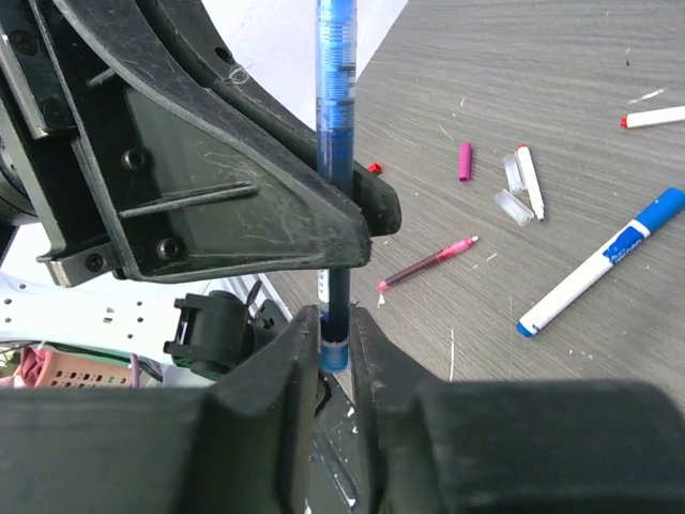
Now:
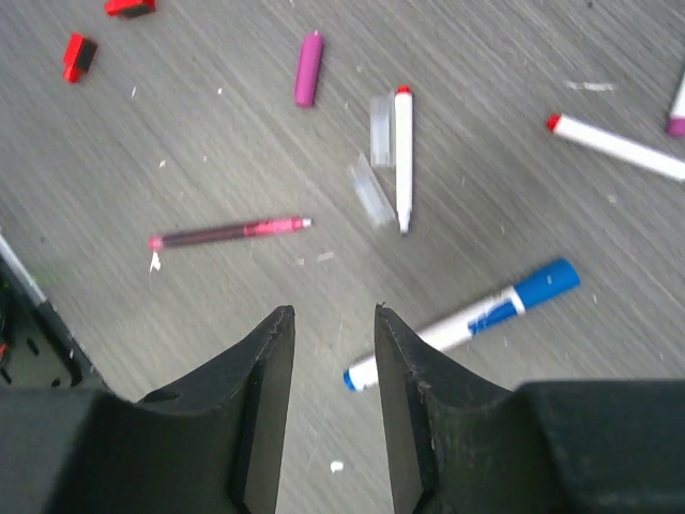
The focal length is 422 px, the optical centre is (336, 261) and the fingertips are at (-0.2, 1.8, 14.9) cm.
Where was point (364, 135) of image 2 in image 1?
[504, 180]
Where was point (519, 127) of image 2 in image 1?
[605, 136]
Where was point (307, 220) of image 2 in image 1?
[475, 237]
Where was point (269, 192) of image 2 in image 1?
[450, 233]
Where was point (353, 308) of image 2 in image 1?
[517, 284]
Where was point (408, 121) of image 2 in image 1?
[529, 160]
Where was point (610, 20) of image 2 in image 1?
[645, 64]
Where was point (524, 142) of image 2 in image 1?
[612, 141]
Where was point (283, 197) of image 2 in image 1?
[459, 233]
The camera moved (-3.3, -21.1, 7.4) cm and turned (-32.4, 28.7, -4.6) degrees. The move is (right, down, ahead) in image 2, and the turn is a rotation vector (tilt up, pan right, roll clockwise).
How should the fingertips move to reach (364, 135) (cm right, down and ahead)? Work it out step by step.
In image 1: (504, 180)
Lens distortion: small
With the camera's turn undone = (504, 180) rotated by (32.4, -28.7, 4.6) degrees = (314, -108)
Shift in y = -108 − 135 = -243 px
Pixels from centre = -108 − 261 = -369 px
Depth = (focal length × move down − pixels from centre × move ahead) ÷ shift = (422 × (-21.1) − (-369) × 7.4) ÷ (-243) = (-8904.2 − (-2730.6)) ÷ (-243) = -6173.6 ÷ (-243) = 25.4 cm
Right of the camera = (x − centre x) × depth ÷ focal length = (364 − 336) × 25.4 ÷ 422 = 1.7 cm
Down from the camera = (y − centre y) × depth ÷ focal length = (135 − 261) × 25.4 ÷ 422 = -7.6 cm
Offset = (right, down, depth) − fingertips = (1.7, -7.6, 25.4) − (-0.2, 1.8, 14.9) = (1.9, -9.4, 10.5) cm
If I closed now, would that point be between the fingertips? no
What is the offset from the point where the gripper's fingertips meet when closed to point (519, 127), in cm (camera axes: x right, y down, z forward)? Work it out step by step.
In image 1: (605, 136)
Lens distortion: small
With the camera's turn undone = (605, 136) rotated by (32.4, -28.7, 4.6) degrees = (426, -131)
Shift in y = -131 − 127 = -258 px
Pixels from centre = -131 − 261 = -392 px
Depth = (focal length × move down − pixels from centre × move ahead) ÷ shift = (422 × (-21.1) − (-392) × 7.4) ÷ (-258) = (-8904.2 − (-2900.8)) ÷ (-258) = -6003.4 ÷ (-258) = 23.3 cm
Right of the camera = (x − centre x) × depth ÷ focal length = (519 − 336) × 23.3 ÷ 422 = 10.1 cm
Down from the camera = (y − centre y) × depth ÷ focal length = (127 − 261) × 23.3 ÷ 422 = -7.4 cm
Offset = (right, down, depth) − fingertips = (10.1, -7.4, 23.3) − (-0.2, 1.8, 14.9) = (10.3, -9.2, 8.4) cm
If I closed now, would that point be between the fingertips? no
